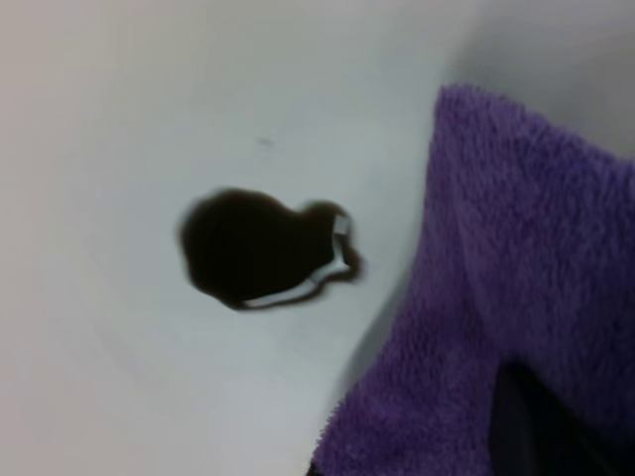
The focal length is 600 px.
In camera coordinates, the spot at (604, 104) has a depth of 157 millimeters.
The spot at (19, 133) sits 186 millimeters from the camera.
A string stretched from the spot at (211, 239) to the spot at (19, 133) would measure 67 millimeters.
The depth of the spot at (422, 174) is 169 millimeters.
